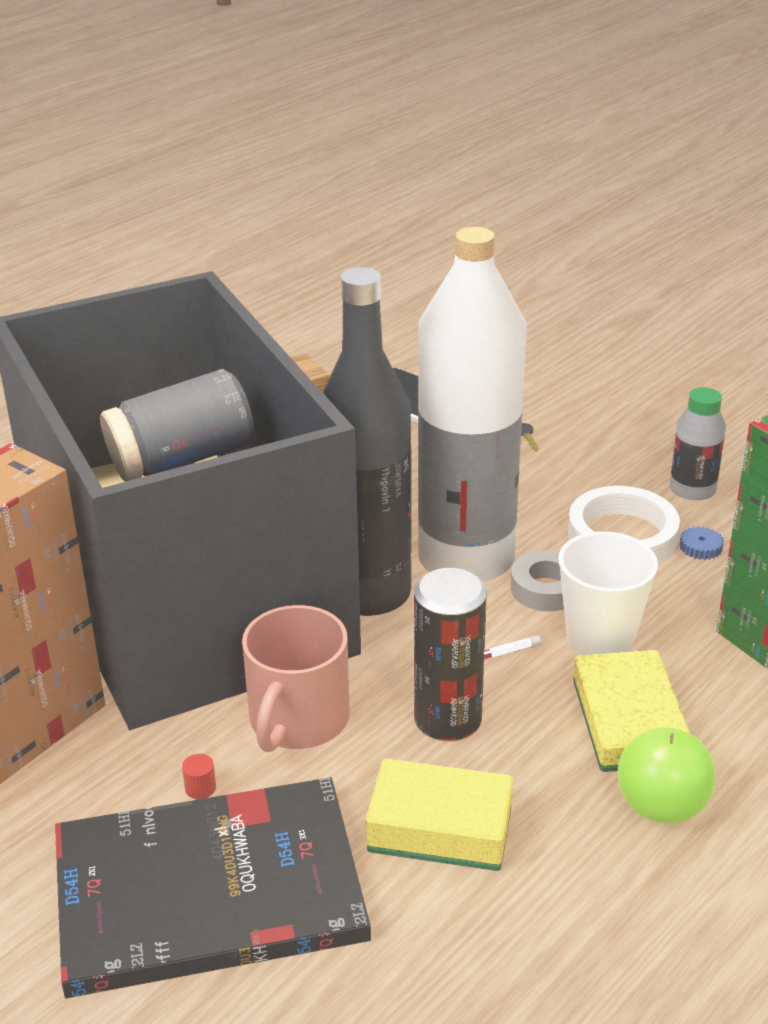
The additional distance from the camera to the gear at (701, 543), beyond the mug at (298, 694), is 0.22 meters.
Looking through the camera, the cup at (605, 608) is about 1.12 meters away.
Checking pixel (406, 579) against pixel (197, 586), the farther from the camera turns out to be pixel (406, 579).
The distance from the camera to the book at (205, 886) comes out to 0.96 meters.
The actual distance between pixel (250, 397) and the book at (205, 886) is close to 0.45 meters.
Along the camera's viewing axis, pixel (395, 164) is 2.06 meters out.
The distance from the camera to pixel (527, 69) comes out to 2.40 meters.
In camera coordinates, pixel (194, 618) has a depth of 1.08 meters.
